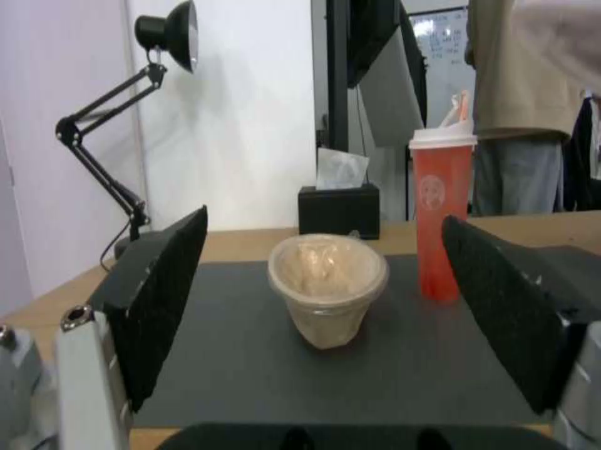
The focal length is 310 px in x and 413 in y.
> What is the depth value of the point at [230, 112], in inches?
Around 35 in.
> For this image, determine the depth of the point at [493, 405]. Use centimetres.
It's roughly 27 cm from the lens.
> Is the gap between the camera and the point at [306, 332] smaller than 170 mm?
No
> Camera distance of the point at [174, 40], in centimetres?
Roughly 71 cm.
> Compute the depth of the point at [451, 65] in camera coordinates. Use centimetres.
It's roughly 276 cm from the lens.
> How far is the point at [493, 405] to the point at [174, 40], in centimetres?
Straight line: 78 cm.
